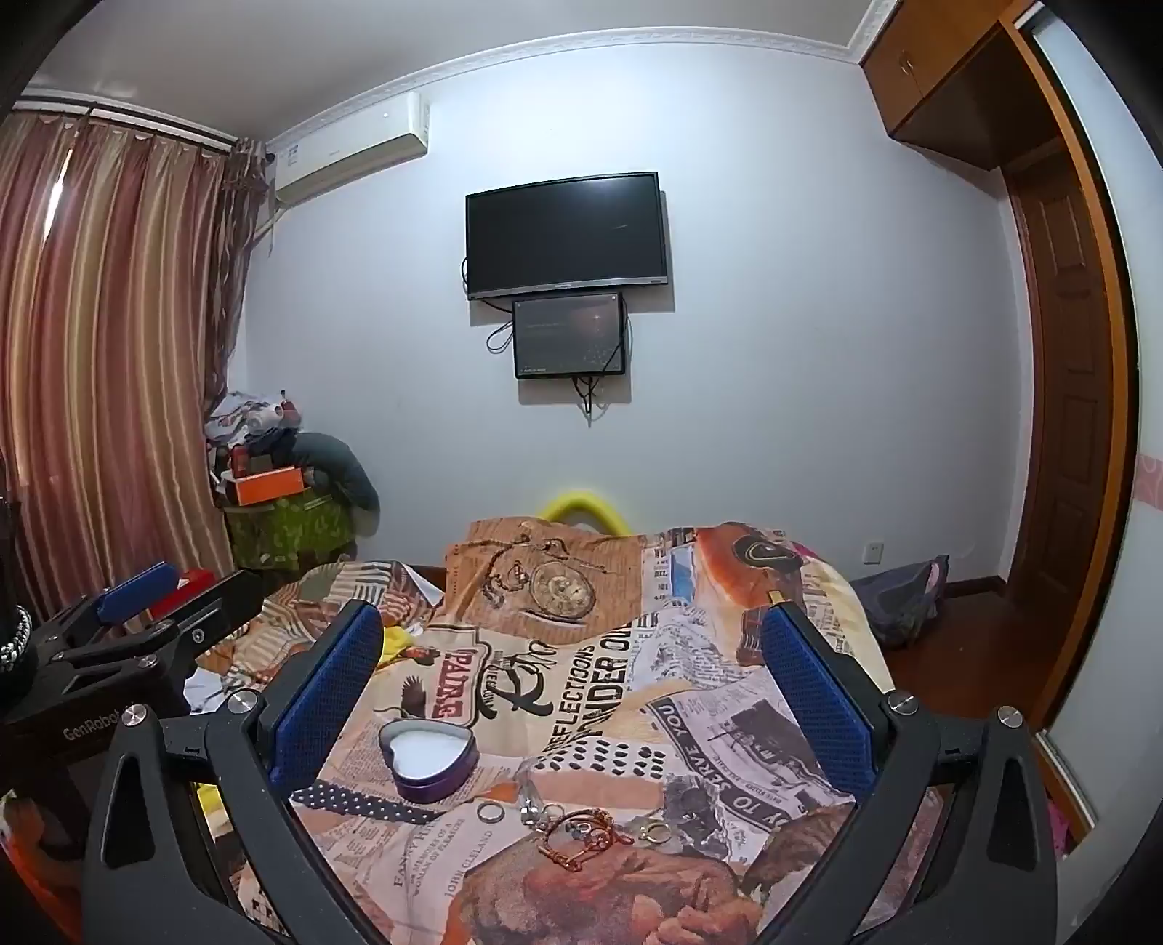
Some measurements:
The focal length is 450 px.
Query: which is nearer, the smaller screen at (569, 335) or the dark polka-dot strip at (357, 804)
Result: The dark polka-dot strip.
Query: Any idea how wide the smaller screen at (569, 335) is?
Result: 411 mm.
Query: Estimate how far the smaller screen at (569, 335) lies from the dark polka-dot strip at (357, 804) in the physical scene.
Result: 1472 mm.
